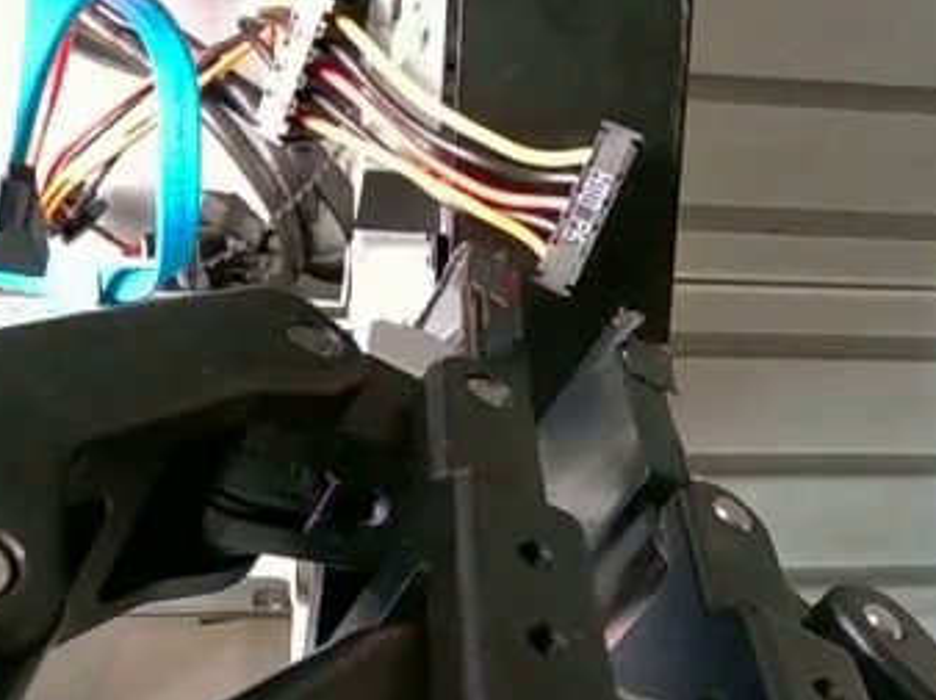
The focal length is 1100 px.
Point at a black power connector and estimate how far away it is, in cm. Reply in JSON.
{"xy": [594, 195], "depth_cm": 15.0}
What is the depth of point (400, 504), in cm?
11.4
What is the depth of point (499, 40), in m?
0.159
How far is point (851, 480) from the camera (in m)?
0.373
